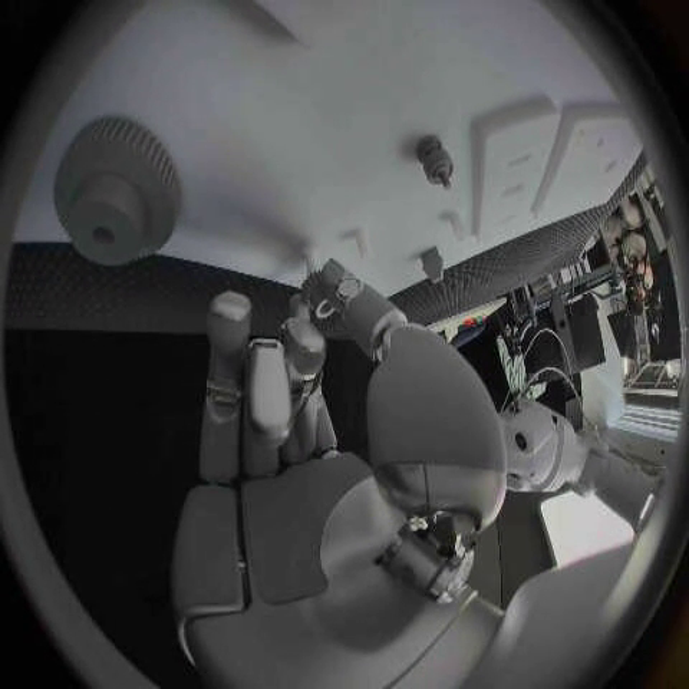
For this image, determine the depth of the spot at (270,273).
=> 0.145 meters.
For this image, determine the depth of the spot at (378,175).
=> 0.084 meters.
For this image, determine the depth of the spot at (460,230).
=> 0.118 meters.
